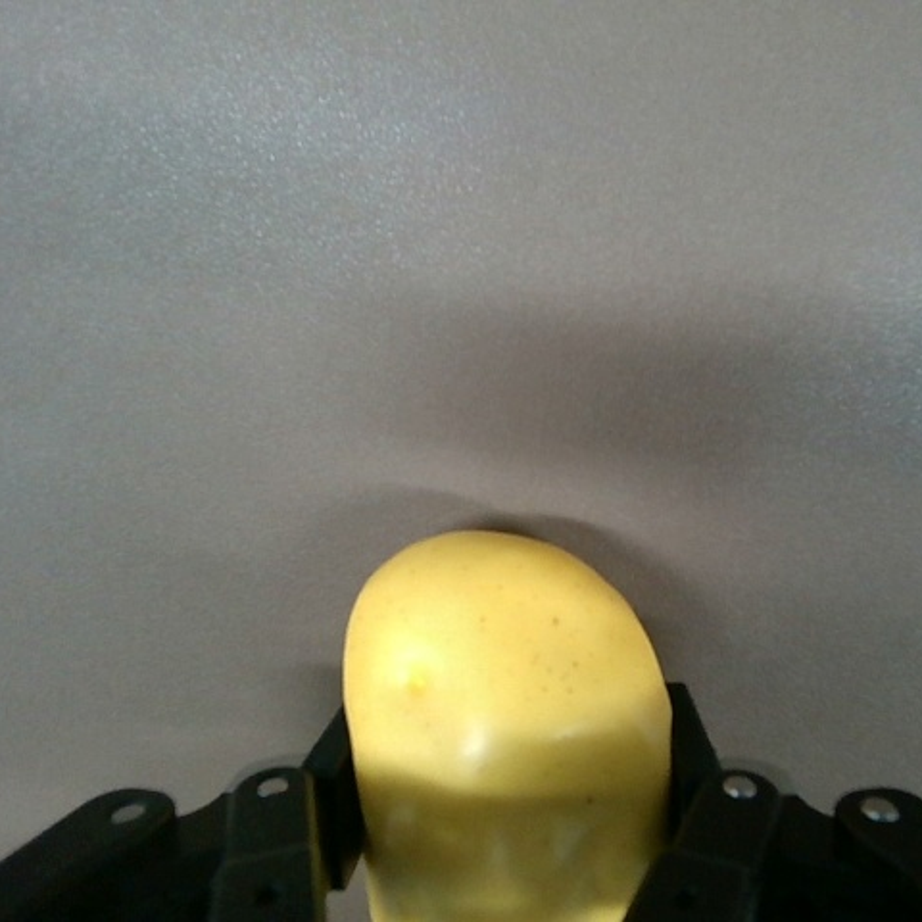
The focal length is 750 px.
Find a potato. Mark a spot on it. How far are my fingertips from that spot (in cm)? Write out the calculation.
Where the fingertips would meet: at (523, 750), depth ≈ 16.4 cm
Potato: at (508, 705), depth ≈ 11.3 cm
Ahead = object depth - fingertip depth = 11.3 - 16.4 = -5.1 cm
Right of the fingertips ≈ 0.1 cm
Down from the fingertips ≈ -2.6 cm
Distance = sqrt(ahead^2 + right^2 + down^2) = sqrt((-5.1)^2 + 0.1^2 + (-2.6)^2) = 5.7 cm
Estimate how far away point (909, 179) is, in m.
0.129
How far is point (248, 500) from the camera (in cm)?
14.6
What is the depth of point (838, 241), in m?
0.132
